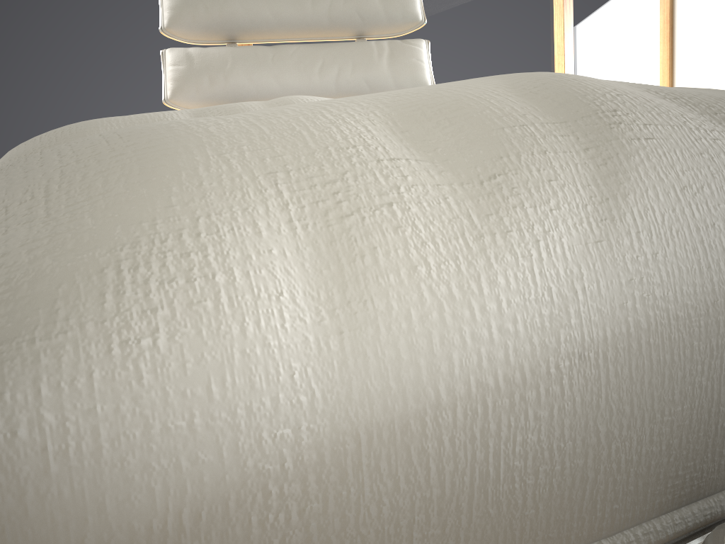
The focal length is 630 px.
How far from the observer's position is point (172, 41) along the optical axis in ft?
7.43

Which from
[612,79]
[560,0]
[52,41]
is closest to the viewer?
[52,41]

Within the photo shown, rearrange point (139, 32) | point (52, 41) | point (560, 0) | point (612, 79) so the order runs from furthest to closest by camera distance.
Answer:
point (612, 79)
point (560, 0)
point (139, 32)
point (52, 41)

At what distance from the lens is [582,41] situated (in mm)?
3467

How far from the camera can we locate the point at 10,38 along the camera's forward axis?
1992 mm

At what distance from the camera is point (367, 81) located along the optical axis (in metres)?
1.30

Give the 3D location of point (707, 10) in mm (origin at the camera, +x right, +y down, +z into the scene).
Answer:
(2114, -1487, 3845)

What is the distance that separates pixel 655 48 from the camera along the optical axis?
384 centimetres

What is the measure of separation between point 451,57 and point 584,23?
3.29ft

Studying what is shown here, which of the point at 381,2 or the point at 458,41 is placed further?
the point at 458,41

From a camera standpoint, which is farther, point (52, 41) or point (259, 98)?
point (52, 41)

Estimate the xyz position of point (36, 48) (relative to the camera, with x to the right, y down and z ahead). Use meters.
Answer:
(-1.06, -0.66, 2.03)

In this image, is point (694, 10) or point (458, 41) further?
point (694, 10)

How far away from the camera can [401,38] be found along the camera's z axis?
111 inches

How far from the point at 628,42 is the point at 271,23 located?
9.97 feet

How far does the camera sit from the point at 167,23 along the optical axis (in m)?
1.29

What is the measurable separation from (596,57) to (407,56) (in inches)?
104

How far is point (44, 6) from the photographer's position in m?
2.04

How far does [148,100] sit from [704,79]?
3.37 metres

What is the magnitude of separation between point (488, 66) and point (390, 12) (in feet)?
6.21

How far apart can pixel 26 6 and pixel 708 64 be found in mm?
3752

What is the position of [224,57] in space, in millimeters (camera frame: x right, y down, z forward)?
(-276, -392, 1259)

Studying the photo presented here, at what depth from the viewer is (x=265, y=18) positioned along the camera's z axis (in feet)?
4.30
